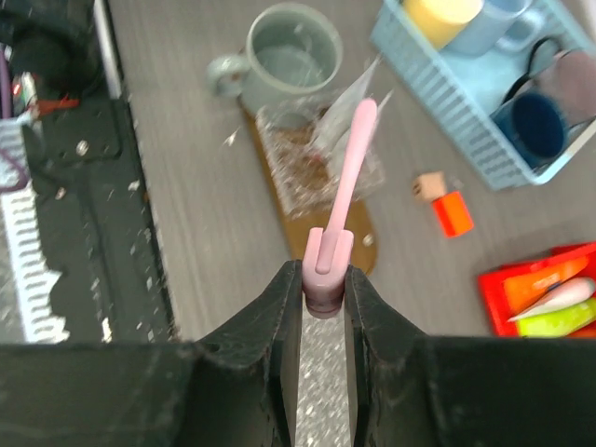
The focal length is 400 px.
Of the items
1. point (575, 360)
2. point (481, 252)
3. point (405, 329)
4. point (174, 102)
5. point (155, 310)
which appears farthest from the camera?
point (481, 252)

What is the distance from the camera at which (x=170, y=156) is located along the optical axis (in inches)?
18.28

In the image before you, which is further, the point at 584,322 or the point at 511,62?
the point at 511,62

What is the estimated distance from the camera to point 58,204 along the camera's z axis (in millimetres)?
432

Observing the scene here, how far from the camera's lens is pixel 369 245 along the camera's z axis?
0.460 meters

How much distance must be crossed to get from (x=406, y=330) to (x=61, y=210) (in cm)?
43.8

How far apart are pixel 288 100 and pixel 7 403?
37.9 centimetres

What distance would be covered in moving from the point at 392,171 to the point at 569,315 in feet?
0.939

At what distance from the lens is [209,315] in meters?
0.443

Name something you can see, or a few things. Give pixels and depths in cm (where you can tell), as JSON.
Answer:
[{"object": "grey-green mug", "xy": [293, 48], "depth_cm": 46.0}, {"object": "brown block", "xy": [428, 186], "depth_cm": 48.1}, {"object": "small orange block", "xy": [453, 212], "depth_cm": 48.5}, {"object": "clear packets", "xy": [344, 121]}, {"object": "pink toothbrush", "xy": [349, 168]}, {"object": "wooden tray", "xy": [362, 237], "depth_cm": 46.0}]

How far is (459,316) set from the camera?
1.614ft

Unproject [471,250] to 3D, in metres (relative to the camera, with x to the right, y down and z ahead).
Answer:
(0.228, 0.035, 0.510)

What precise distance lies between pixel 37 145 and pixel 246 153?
0.213 meters

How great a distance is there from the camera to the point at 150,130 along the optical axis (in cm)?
46.6

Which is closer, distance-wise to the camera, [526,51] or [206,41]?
[206,41]

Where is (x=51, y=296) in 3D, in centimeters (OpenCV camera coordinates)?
(-24.4, 7.3, 41.8)

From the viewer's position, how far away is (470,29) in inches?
19.70

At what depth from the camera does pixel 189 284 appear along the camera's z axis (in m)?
0.445
